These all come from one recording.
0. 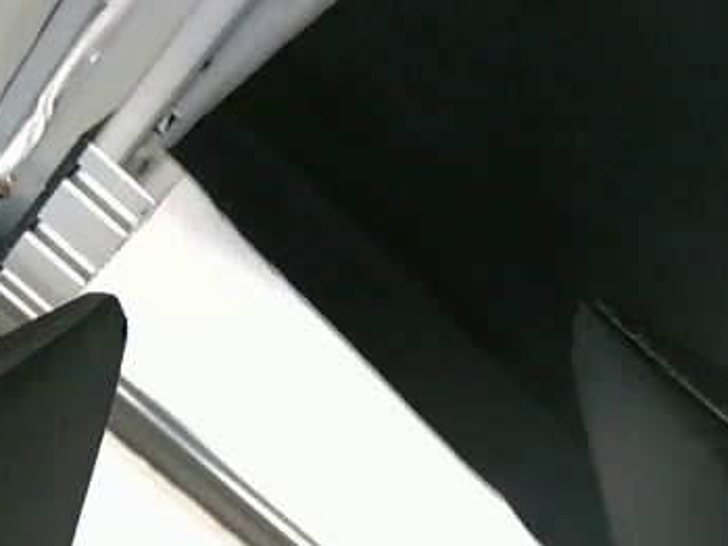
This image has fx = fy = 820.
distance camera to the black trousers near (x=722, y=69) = 160 millimetres
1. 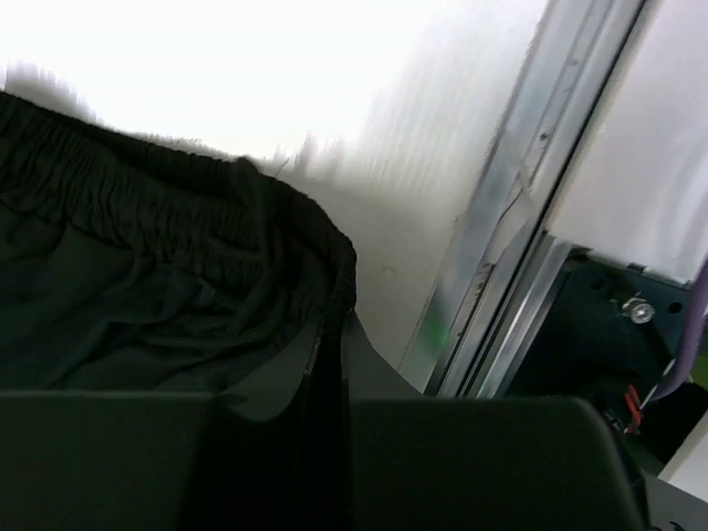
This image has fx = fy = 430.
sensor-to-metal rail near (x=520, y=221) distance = 217 millimetres
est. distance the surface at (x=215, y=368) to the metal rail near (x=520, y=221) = 172 millimetres
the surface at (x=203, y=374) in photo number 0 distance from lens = 256 millimetres
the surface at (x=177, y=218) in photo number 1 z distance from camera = 206 millimetres
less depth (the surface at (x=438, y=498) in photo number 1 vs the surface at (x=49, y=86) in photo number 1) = The surface at (x=438, y=498) in photo number 1
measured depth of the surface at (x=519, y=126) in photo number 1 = 203 millimetres
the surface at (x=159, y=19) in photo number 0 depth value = 241 millimetres
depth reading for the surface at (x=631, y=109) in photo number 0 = 170 millimetres
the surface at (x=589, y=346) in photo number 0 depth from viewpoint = 140 millimetres
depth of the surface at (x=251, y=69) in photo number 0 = 198 millimetres
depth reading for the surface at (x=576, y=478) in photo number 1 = 31 millimetres
